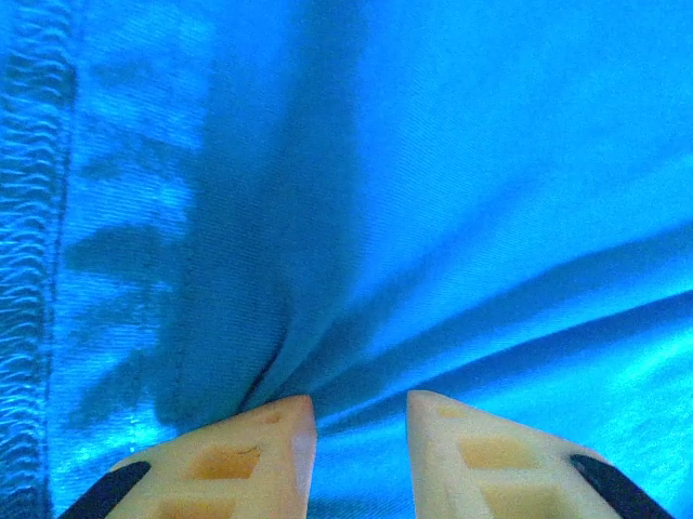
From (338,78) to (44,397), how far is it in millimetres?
78

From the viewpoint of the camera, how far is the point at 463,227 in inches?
4.17

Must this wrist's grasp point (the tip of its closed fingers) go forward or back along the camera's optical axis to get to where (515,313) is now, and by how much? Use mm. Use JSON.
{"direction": "forward", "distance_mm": 27}

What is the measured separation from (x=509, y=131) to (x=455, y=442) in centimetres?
7.8

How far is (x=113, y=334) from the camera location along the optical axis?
0.240 ft

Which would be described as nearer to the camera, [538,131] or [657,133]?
[538,131]

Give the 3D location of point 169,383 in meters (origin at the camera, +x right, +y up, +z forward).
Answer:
(-0.034, -0.023, 0.078)

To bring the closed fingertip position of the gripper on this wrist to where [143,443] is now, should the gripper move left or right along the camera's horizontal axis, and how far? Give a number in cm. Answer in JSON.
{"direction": "left", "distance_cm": 4.0}

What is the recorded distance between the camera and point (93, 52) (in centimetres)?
6.6

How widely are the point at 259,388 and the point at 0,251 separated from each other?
5.0 cm

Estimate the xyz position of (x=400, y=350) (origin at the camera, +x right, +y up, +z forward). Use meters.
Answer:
(0.012, -0.022, 0.103)

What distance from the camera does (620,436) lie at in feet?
0.544

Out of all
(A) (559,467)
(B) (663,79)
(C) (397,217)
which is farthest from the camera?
(B) (663,79)

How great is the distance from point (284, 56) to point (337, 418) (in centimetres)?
7.8

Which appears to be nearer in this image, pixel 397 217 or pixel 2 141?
pixel 2 141

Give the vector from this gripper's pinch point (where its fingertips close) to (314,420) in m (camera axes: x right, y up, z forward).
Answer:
(-0.010, -0.002, 0.001)

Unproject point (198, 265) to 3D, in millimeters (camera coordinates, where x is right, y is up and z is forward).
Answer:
(-28, -1, 79)

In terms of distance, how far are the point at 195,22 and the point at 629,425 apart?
0.657 feet

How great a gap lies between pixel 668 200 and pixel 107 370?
16.9 centimetres

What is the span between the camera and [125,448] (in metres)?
0.076

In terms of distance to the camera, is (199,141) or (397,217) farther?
(397,217)

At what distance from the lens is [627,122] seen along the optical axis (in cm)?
12.7

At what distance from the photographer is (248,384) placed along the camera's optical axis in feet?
0.283

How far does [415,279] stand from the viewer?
4.01 inches

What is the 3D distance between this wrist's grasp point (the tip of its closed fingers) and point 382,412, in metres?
0.011

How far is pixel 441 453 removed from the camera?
2.56 inches

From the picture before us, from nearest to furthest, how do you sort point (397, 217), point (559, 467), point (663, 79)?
1. point (559, 467)
2. point (397, 217)
3. point (663, 79)
